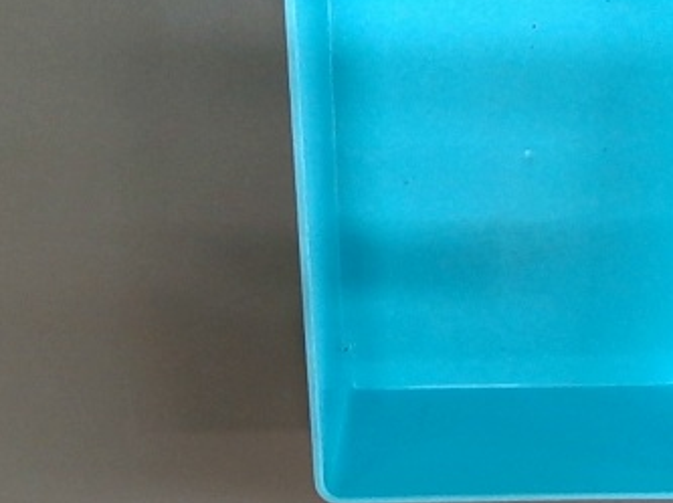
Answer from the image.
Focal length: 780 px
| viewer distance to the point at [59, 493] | 0.540 meters |
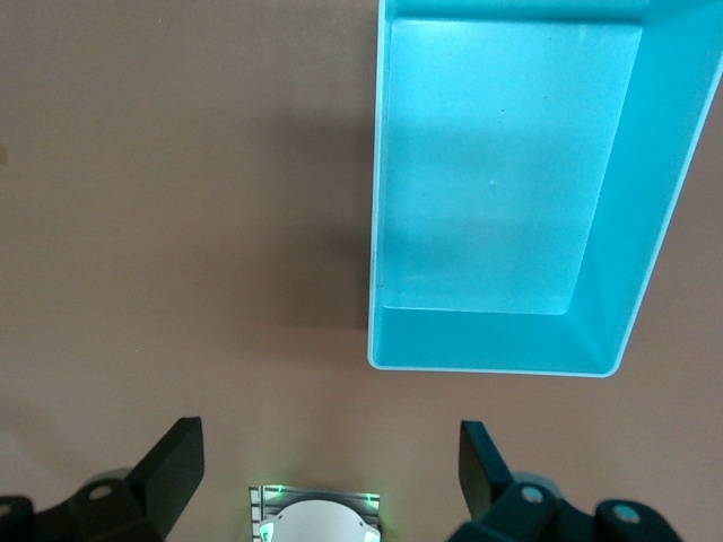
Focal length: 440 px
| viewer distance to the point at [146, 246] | 0.486 meters |
